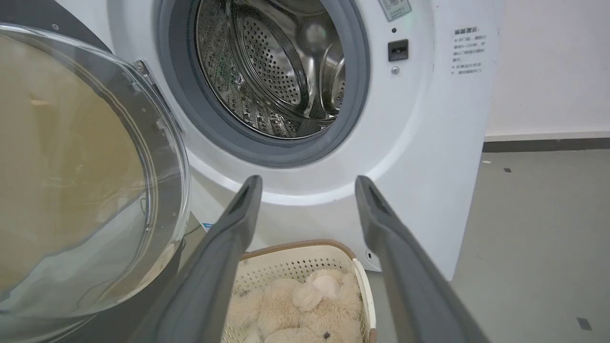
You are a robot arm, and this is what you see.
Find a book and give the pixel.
Book not visible
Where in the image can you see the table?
Not in the image
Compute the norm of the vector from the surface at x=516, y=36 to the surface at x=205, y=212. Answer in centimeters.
92.4 cm
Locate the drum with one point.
x=276, y=71
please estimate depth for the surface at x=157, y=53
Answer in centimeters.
37.4 cm
